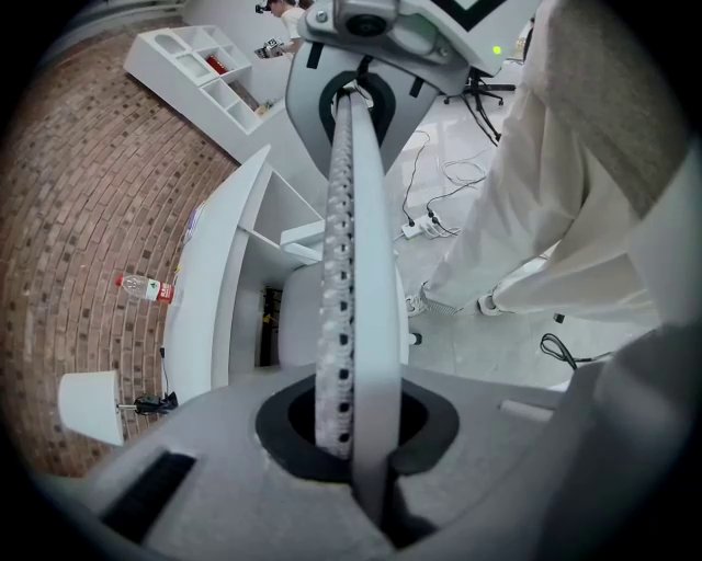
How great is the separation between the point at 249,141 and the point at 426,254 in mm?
1430

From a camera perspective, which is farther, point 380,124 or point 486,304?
point 486,304

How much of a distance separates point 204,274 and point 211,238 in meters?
0.14

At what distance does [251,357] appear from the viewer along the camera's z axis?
0.77 metres

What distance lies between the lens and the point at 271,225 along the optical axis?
0.89 meters

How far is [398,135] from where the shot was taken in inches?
3.68

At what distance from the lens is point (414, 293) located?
82.9 cm

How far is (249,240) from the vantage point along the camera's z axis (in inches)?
19.88

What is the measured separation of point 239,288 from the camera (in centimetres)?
79.2

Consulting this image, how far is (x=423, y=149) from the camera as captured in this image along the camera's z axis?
1080 millimetres

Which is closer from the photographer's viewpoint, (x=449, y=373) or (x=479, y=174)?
(x=449, y=373)

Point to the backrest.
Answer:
[301, 312]

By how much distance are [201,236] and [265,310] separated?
781 millimetres

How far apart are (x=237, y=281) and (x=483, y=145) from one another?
5.778ft

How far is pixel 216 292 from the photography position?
310 millimetres

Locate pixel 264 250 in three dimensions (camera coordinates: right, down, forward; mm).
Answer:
(-321, -99, 575)

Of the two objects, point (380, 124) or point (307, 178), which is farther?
point (307, 178)

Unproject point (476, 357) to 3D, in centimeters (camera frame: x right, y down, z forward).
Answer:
(57.4, 37.1, 60.7)
